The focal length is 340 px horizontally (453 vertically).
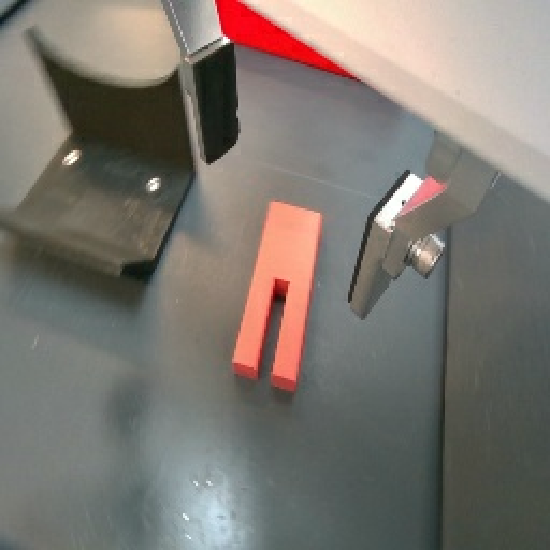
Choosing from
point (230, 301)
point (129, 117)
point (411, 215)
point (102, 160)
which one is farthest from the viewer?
point (102, 160)

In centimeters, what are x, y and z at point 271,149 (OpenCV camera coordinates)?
(0.3, -8.5, 30.1)

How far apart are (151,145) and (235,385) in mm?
164

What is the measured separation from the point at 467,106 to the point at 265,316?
165 mm

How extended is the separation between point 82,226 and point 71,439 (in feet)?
0.387

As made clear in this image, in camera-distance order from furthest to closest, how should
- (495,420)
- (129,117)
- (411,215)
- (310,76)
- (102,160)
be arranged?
1. (310,76)
2. (102,160)
3. (129,117)
4. (495,420)
5. (411,215)

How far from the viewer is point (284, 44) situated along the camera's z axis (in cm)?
35.0

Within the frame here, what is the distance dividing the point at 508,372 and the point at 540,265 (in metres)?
0.054

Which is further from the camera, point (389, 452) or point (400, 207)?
point (389, 452)

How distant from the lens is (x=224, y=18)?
35.6 cm

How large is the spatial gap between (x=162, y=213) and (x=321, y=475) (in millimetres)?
179

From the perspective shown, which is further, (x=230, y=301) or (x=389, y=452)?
(x=230, y=301)

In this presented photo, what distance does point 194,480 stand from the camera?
189 millimetres

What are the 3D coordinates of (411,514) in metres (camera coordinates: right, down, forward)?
(0.079, 0.099, 0.183)

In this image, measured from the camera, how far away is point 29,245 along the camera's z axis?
25.4cm

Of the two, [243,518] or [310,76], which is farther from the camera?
[310,76]

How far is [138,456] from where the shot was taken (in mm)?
194

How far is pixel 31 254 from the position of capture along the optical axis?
0.822 feet

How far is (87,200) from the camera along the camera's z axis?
26.3cm

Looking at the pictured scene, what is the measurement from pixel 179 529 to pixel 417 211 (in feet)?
0.556

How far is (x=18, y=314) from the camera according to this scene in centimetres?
23.0

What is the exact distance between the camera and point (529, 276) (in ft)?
0.641

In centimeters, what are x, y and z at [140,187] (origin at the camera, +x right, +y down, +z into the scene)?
(-10.3, -5.3, 27.0)
